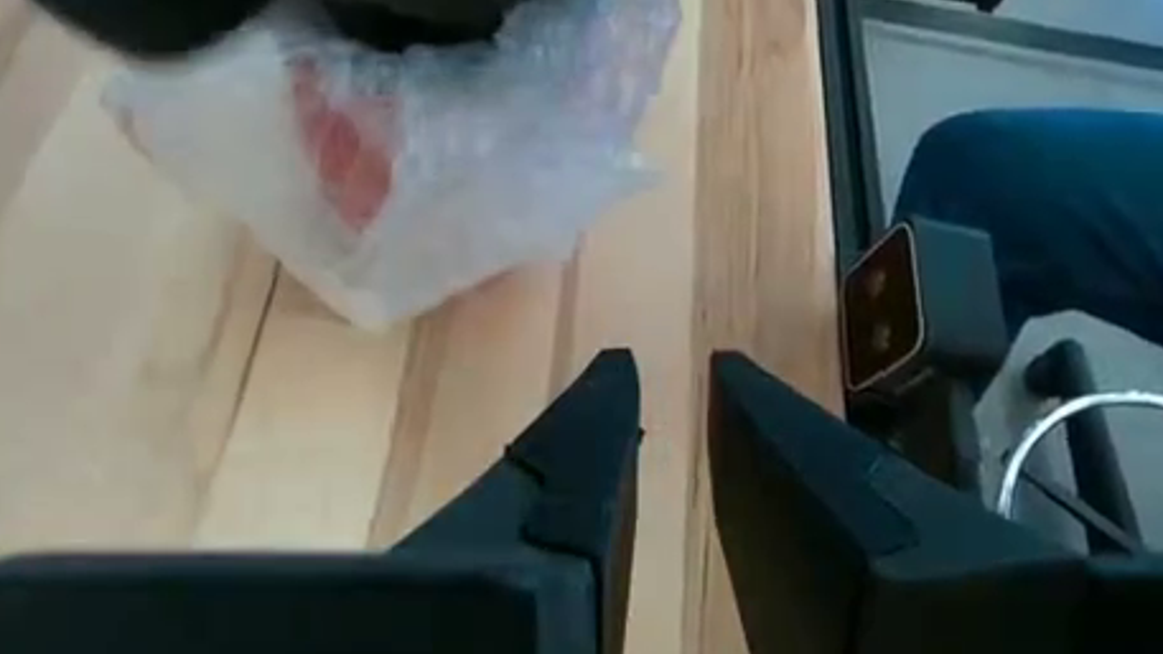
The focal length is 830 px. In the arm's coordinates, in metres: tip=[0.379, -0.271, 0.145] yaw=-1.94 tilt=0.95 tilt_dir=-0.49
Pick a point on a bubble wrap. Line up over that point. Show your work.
Bubble wrap: at (418, 166)
Where the gripper would land: (559, 603)
Offset right in the picture ~ -0.044 m
Offset up in the picture ~ 0.075 m
Picture right, in the arm's axes = (cos(yaw), sin(yaw)) = (cos(-1.94), sin(-1.94)) = (-0.361, -0.933)
Picture up, in the arm's axes = (-sin(yaw), cos(yaw)) = (0.933, -0.361)
Move = offset right * picture right + offset up * picture up = -0.044 * (-0.361, -0.933) + 0.075 * (0.933, -0.361) = (0.086, 0.014) m
Target = tip + move = (0.379, -0.271) + (0.086, 0.014) = (0.465, -0.257) m
Length of the move = sqrt(0.086**2 + 0.014**2) = 0.087 m
Already lined up (within 0.02 m)? 0.087 >= 0.02, so no
